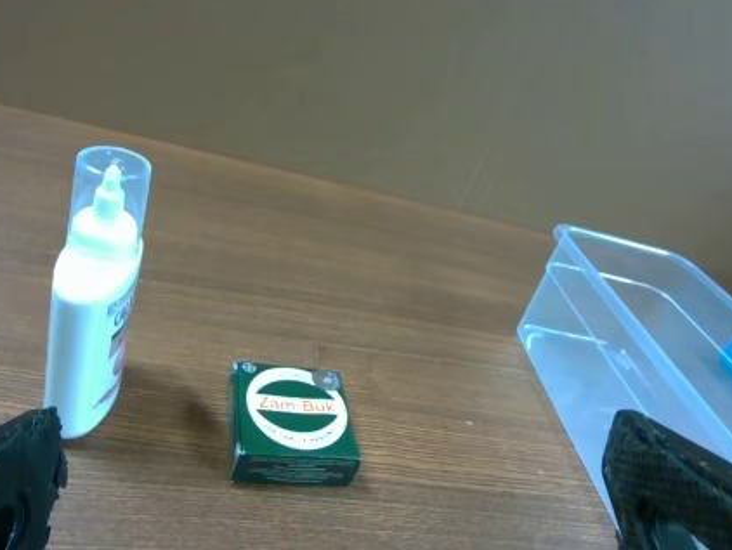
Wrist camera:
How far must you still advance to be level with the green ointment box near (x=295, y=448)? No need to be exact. About 5 inches along the axis.
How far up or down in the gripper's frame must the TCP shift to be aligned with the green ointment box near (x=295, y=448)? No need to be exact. Move the gripper 6 inches down.
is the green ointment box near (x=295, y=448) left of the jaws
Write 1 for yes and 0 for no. 1
